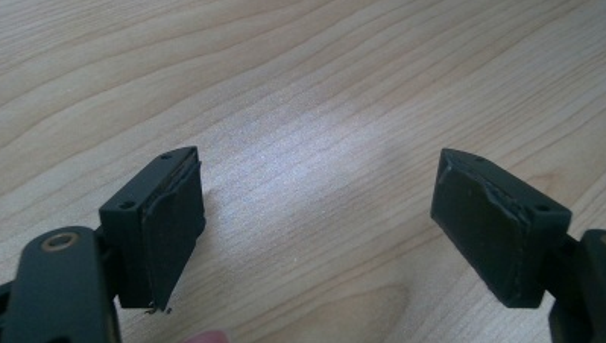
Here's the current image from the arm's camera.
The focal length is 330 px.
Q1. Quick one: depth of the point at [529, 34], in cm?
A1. 16.2 cm

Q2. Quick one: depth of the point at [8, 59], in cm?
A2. 12.1 cm

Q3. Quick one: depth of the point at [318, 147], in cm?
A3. 12.5 cm

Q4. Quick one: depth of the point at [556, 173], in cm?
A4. 13.6 cm

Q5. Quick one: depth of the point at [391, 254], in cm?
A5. 11.5 cm

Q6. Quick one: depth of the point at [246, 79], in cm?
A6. 13.2 cm

